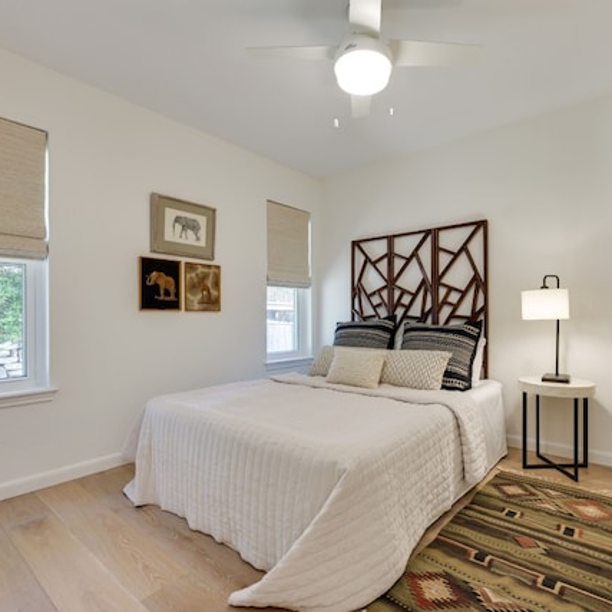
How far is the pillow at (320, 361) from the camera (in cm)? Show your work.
Endpoints: (330, 345), (315, 376)
True span ≈ 28.3 cm
Span in the image = √((330 − 315)² + (376 − 345)²) = 34 px
Focal length ≈ 400 px
Depth = focal length × true span / span in the image = 400 × 28.3 / 34 = 332.9 cm
